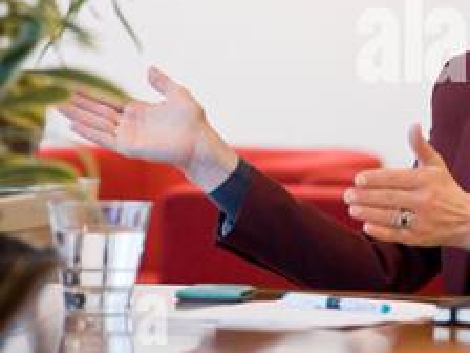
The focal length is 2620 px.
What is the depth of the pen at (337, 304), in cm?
240.7
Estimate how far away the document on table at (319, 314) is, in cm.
236.2
